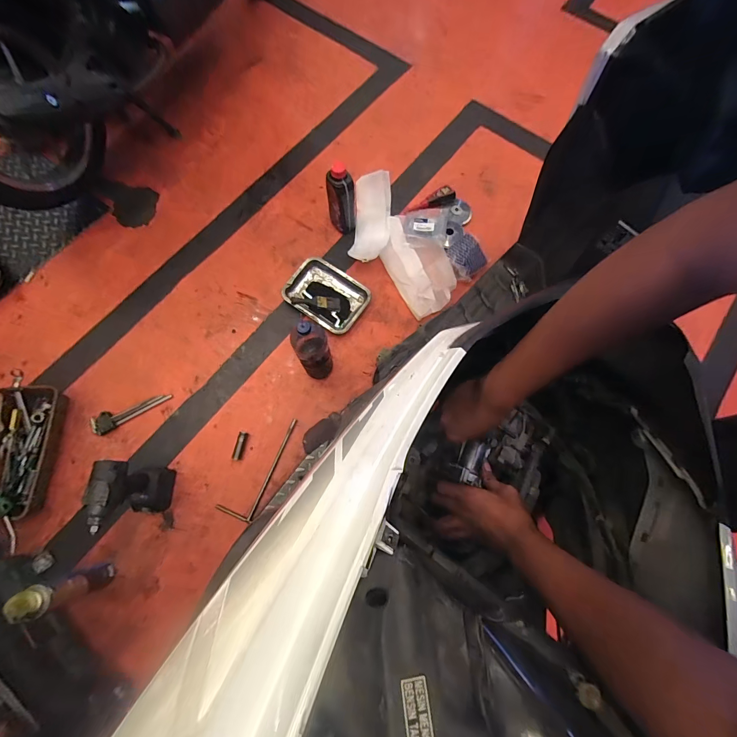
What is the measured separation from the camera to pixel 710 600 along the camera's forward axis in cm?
36.7

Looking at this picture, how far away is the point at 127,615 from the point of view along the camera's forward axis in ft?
2.759

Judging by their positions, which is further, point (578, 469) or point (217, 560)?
point (217, 560)

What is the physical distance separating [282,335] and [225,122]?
105.9 cm

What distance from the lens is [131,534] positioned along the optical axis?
914 mm

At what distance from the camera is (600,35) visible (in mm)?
1641

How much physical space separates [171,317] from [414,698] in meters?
1.173

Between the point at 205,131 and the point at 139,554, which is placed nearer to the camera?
the point at 139,554

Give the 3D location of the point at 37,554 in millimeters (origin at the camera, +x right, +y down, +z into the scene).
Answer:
(-862, 485, 878)

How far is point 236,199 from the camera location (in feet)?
4.170

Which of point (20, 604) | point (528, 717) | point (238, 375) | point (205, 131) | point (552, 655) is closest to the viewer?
point (528, 717)

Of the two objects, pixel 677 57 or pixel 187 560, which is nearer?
pixel 677 57

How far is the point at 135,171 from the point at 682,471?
1874 millimetres

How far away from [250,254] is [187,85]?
0.756 meters

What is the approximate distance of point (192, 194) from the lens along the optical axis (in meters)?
1.259

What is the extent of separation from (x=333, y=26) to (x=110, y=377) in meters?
1.850

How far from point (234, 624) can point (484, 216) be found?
136.8 centimetres

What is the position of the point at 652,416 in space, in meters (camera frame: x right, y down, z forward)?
(0.384, 0.064, 0.455)

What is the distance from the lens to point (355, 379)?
3.438ft

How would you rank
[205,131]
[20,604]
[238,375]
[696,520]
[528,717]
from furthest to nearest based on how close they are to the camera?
[205,131], [238,375], [20,604], [696,520], [528,717]

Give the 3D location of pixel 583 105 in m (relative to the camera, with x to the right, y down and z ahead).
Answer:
(0.311, -0.380, 0.487)

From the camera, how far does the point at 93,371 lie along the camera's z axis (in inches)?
40.75

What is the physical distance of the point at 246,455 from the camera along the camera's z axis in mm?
973
